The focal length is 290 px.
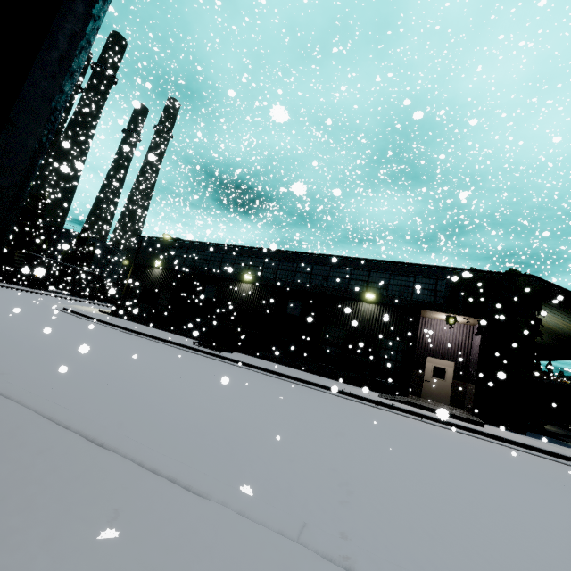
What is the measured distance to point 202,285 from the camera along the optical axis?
23094 millimetres

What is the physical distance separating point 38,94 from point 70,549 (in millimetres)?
2783

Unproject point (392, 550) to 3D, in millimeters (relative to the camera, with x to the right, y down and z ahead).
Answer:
(1213, 3010, 3248)

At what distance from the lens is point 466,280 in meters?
16.1

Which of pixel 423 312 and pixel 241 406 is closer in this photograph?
pixel 241 406

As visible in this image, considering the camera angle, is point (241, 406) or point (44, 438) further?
point (241, 406)

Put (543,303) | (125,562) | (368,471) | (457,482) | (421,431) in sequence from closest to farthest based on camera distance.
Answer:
(125,562)
(368,471)
(457,482)
(421,431)
(543,303)

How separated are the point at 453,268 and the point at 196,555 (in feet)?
58.6

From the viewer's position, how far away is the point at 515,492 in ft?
20.2

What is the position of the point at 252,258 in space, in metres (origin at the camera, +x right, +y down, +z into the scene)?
(-2.52, -2.11, 22.12)

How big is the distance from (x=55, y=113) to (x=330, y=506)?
15.8 ft

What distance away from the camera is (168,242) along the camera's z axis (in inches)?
1016

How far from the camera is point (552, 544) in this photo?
427 cm

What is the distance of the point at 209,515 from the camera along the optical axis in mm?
2666

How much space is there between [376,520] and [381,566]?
56.1 inches

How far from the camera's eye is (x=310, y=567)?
2.34m

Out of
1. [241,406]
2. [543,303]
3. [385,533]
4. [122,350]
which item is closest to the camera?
[385,533]

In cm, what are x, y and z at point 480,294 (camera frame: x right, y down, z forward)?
(1070, 51, 1566)

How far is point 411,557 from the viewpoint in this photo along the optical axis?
10.5ft

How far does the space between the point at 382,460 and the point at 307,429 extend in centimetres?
179

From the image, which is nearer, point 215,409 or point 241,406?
point 215,409

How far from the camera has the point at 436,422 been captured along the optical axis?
12.2 meters

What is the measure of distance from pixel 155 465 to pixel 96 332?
48.3 ft
